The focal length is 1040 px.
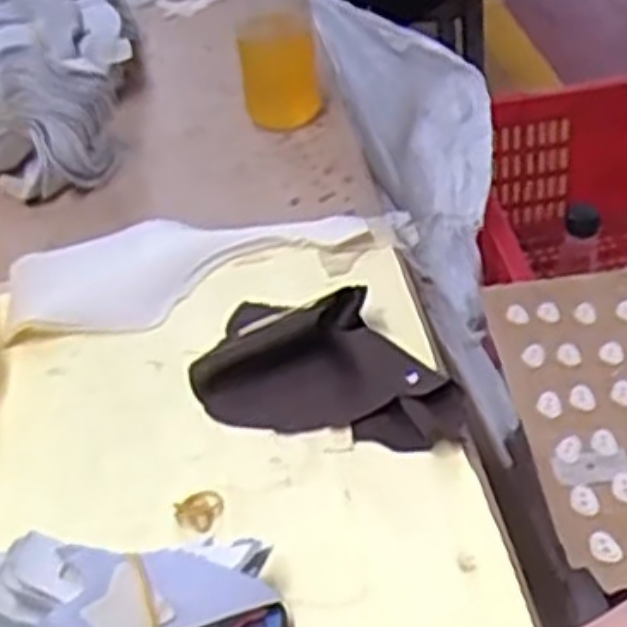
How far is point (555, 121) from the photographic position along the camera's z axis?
3.835 ft

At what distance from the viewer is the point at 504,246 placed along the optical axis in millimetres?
1258

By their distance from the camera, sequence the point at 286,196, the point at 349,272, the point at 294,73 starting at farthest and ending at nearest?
the point at 294,73 > the point at 286,196 > the point at 349,272

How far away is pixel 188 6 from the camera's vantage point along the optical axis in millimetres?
906

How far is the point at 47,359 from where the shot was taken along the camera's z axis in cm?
54.3

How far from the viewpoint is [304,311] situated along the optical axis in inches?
20.77

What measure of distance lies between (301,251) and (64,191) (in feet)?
0.57

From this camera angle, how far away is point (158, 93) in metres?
0.76

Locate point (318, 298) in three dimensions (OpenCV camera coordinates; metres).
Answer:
(0.003, -0.008, 0.555)

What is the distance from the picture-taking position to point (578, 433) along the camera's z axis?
2.410ft

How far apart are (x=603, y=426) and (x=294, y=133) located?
0.987 ft

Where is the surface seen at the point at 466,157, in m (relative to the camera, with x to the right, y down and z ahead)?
(0.137, -0.140, 0.926)

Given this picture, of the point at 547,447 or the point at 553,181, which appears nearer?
the point at 547,447

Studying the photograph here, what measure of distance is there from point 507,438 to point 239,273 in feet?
0.89

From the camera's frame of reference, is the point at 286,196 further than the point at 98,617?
Yes

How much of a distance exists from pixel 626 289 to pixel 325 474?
1.563 feet

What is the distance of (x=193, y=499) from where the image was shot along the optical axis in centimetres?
45.1

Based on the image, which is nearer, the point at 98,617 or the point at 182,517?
the point at 98,617

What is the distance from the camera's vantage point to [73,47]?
75.2 cm

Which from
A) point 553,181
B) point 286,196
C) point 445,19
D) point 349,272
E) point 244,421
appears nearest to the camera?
point 244,421

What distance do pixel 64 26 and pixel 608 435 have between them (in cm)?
48.2

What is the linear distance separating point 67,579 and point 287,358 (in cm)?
17.6

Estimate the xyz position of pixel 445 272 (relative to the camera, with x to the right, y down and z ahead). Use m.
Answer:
(0.114, -0.036, 0.893)
